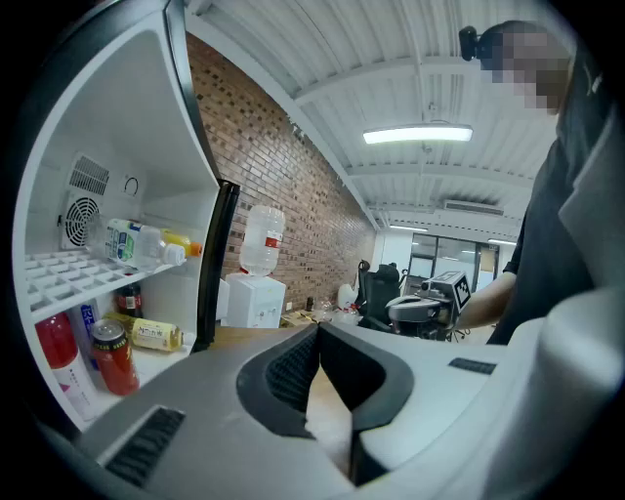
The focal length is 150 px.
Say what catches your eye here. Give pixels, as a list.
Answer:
- red can [115,355]
- pink bottle [60,355]

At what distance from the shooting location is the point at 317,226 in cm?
208.8

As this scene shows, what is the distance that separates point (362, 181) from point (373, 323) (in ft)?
9.621

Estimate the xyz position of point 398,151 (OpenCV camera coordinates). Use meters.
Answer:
(1.344, -1.532, 1.909)

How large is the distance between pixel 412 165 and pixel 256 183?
8.295ft

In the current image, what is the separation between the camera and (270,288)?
890mm

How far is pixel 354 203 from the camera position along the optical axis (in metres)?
3.190

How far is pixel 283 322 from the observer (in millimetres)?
1564

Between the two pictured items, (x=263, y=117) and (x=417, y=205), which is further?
(x=417, y=205)

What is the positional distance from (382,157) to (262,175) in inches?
82.43

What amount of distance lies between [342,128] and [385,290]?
7.392ft

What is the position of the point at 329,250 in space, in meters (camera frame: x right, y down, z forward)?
(0.261, 0.040, 2.491)

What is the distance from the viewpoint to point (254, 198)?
1207 mm

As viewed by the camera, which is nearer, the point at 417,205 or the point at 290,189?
the point at 290,189

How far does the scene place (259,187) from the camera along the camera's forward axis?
4.023 ft

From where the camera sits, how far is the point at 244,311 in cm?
76.1

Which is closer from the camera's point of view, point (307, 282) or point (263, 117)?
point (263, 117)

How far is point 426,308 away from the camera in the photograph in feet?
0.711
